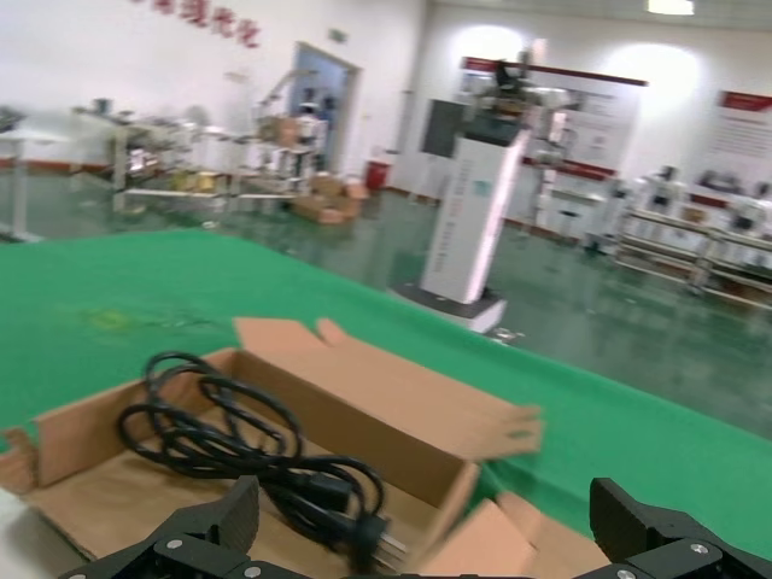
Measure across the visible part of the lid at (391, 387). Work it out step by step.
Actual size ≈ 31.4 cm
Edge pixels: (235, 322), (538, 448)
Size in pixels = √((538 - 235)² + (448 - 322)²) = 328 px
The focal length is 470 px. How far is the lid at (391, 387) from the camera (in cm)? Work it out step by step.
Depth = focal length · actual size / size in pixels = 470 · 31.4 / 328 = 45.0 cm
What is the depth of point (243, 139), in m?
4.699
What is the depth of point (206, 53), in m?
4.601
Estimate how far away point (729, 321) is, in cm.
436.1
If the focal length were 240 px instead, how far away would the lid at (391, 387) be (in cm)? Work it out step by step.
Depth = focal length · actual size / size in pixels = 240 · 31.4 / 328 = 23.0 cm
